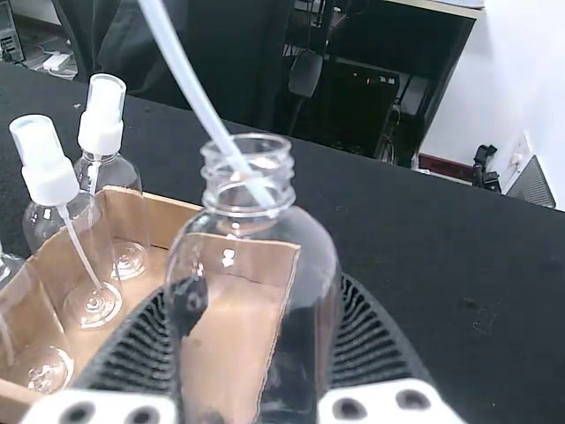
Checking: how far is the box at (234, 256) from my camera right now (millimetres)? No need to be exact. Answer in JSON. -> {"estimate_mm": 98}
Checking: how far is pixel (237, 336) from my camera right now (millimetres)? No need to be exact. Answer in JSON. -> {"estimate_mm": 98}
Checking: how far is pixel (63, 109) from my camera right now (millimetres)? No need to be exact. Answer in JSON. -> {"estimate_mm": 433}
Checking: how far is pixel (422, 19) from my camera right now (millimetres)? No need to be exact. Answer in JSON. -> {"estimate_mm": 1482}
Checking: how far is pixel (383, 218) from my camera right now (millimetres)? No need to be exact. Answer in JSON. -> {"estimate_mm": 364}
